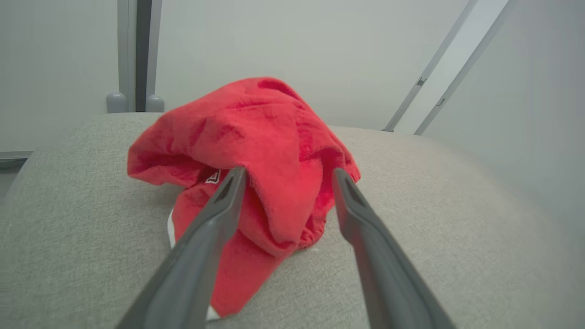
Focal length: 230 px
the spot at (117, 191)/the spot at (389, 241) closer to camera: the spot at (389, 241)
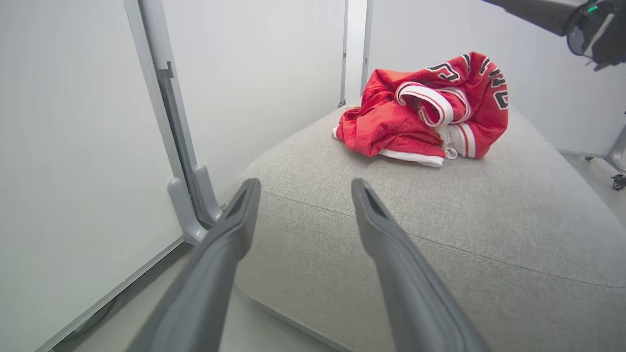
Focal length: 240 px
the spot at (465, 153)/the spot at (131, 191) closer to camera: the spot at (465, 153)
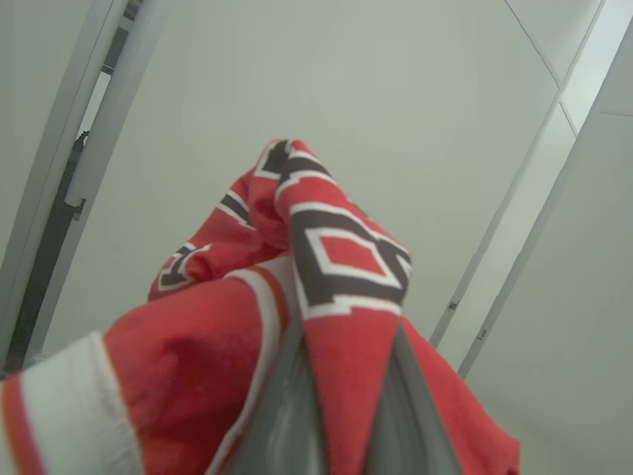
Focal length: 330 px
the spot at (312, 59)/the spot at (486, 109) closer to camera: the spot at (312, 59)
